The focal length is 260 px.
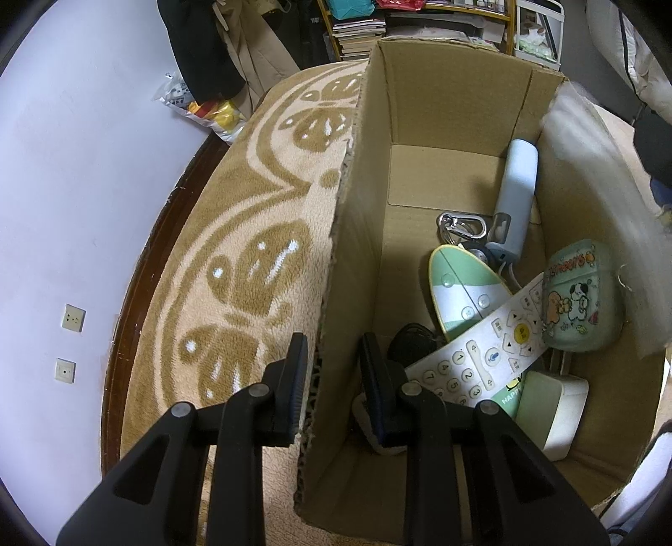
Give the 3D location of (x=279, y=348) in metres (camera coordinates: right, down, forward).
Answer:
(-0.040, 0.056, 0.189)

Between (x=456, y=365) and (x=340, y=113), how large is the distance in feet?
0.992

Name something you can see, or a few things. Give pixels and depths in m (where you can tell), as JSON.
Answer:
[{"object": "keypad remote", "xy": [487, 357], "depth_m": 0.116}, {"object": "cardboard box", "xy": [445, 97], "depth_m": 0.150}, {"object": "rug", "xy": [261, 252], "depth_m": 0.232}, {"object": "green cartoon case", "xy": [582, 298]}]

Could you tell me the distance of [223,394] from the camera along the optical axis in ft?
0.635

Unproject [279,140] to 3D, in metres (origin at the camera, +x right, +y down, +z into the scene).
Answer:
(-0.068, -0.170, 0.294)

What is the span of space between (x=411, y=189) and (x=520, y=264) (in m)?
0.104

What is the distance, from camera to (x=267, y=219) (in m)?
0.246

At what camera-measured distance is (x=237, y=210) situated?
26.5cm

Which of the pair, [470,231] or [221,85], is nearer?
[470,231]

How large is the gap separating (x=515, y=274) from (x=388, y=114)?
0.153m

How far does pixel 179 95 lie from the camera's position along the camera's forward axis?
648mm

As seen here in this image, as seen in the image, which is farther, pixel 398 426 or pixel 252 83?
pixel 252 83

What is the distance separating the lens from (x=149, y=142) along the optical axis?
717 mm

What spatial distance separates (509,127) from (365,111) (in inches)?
6.07

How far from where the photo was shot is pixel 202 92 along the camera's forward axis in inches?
26.15

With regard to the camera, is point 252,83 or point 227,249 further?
point 252,83

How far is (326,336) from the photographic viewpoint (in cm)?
7.3

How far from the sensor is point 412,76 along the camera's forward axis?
13.9 cm
